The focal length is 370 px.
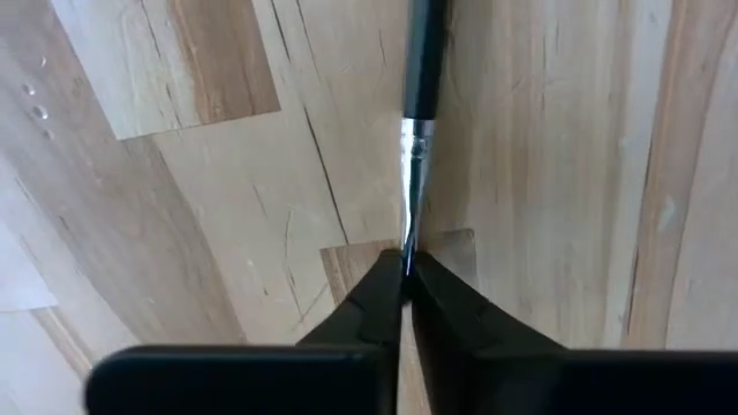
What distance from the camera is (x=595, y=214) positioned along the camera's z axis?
0.300 feet

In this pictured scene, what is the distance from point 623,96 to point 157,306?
0.423 ft

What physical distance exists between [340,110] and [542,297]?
0.075 meters

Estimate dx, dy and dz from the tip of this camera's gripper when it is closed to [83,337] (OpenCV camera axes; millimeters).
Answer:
(-98, 19, 3)

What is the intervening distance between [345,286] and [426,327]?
0.027 metres

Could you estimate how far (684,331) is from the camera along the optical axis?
0.109 m

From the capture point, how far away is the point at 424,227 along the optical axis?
0.094 m

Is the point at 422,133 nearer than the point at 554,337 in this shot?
Yes

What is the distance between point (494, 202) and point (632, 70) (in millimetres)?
39

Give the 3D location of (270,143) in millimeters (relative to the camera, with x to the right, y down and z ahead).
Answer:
(-23, -15, 84)

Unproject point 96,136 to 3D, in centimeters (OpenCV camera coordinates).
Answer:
(-6.2, -1.7, 8.4)

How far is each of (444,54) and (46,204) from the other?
102mm

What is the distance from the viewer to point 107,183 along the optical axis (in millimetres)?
89

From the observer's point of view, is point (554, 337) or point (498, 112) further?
point (554, 337)

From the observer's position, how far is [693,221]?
0.303 ft

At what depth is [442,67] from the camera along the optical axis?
0.252 feet

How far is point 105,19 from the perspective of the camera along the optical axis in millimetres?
73

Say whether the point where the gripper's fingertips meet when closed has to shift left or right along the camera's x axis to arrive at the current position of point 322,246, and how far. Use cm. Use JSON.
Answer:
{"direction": "left", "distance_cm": 2.3}

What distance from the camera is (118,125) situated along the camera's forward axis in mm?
83

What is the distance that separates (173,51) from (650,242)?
121 millimetres

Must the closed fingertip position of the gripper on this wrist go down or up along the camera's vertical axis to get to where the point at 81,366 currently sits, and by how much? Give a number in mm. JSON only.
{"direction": "down", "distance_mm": 30}

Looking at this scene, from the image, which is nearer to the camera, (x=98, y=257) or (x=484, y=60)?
(x=484, y=60)

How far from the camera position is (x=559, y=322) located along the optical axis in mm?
108

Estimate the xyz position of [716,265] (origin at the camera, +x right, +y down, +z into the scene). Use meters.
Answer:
(0.092, 0.015, 0.098)

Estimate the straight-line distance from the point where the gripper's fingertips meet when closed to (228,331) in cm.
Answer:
5.5
